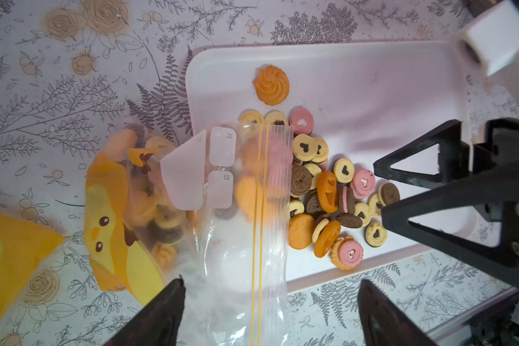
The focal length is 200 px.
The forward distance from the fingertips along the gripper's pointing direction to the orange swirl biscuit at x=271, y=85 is 18.3 centimetres.
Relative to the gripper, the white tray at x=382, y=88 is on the right.
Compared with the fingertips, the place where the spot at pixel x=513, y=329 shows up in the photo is lower.
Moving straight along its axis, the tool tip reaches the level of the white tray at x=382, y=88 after 22.7 centimetres.
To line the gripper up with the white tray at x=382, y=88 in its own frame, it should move 14.6 centimetres to the right and 6.0 centimetres up.
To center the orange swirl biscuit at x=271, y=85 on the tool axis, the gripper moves 0.2 centimetres to the left and 6.7 centimetres up.
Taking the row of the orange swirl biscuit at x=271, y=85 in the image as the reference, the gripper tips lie below it.
